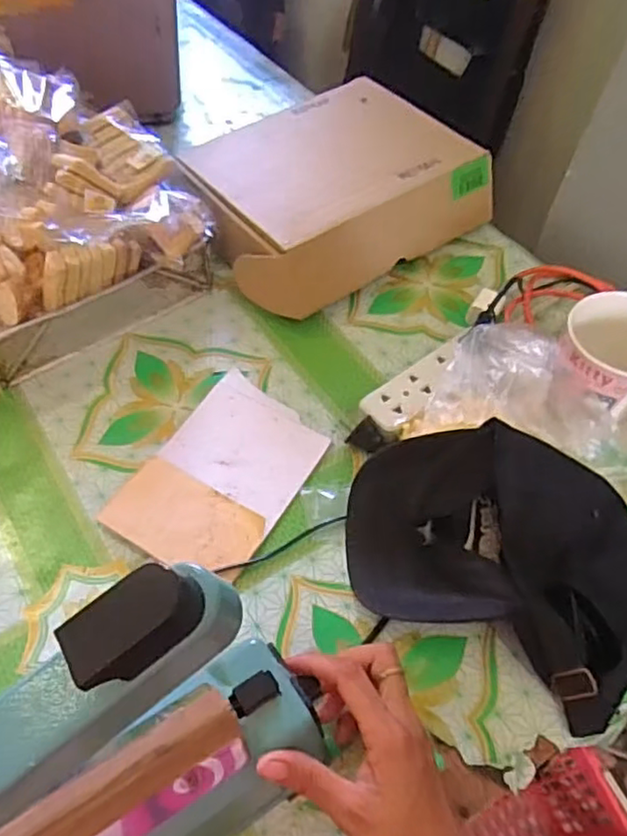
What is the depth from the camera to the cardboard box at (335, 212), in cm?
67.5
